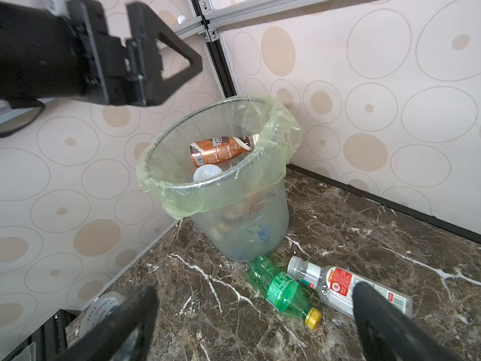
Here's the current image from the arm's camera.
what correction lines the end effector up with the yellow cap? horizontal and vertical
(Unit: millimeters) Right by 101 mm, down by 261 mm
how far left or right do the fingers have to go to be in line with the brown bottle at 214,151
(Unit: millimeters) Left by 93 mm
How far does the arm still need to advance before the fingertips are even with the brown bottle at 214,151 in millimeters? Approx. 372 mm
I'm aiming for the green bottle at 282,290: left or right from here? Right
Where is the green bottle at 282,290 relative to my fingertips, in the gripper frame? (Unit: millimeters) Right by 50 mm, down by 246 mm, forward by 184 mm
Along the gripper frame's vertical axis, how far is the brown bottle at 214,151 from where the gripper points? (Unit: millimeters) Down by 63 mm
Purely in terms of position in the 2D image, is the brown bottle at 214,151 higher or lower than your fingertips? Higher
